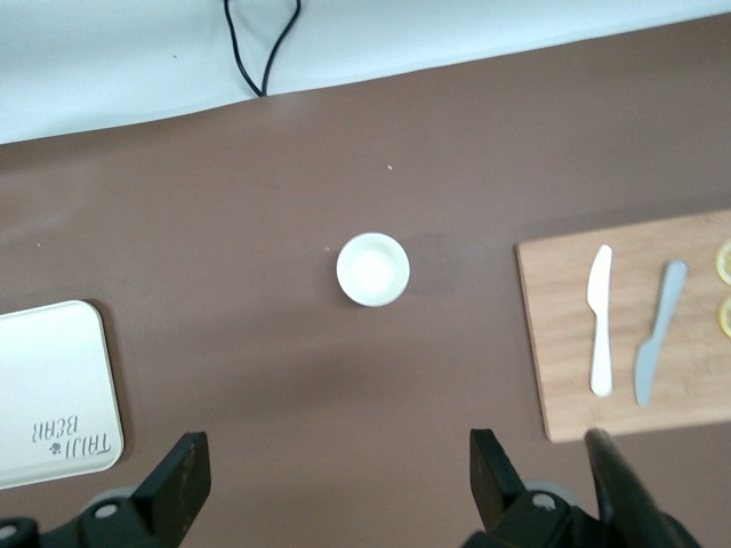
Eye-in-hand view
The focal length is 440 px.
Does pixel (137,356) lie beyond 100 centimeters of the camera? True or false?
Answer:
False.
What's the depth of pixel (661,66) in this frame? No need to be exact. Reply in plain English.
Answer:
The camera sees pixel (661,66) at a depth of 53 centimeters.
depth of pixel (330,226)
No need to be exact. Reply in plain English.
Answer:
The range from the camera to pixel (330,226) is 55 centimeters.
